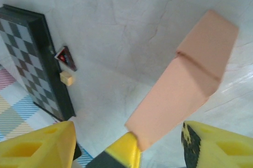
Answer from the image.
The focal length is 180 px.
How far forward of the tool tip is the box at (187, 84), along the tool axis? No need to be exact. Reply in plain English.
5 centimeters or so.
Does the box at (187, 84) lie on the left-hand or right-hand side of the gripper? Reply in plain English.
Right, judging by the image.
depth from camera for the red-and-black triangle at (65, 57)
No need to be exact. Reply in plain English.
About 43 centimeters from the camera.
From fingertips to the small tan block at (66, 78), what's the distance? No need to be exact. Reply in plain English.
It's 41 centimeters.
